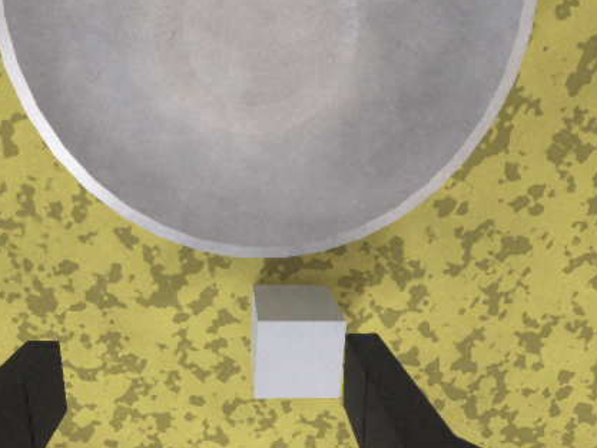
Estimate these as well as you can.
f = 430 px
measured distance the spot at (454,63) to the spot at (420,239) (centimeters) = 6.9
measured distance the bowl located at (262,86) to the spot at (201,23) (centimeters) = 2.7
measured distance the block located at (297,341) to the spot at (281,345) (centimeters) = 0.5
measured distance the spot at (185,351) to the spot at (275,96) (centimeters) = 10.3
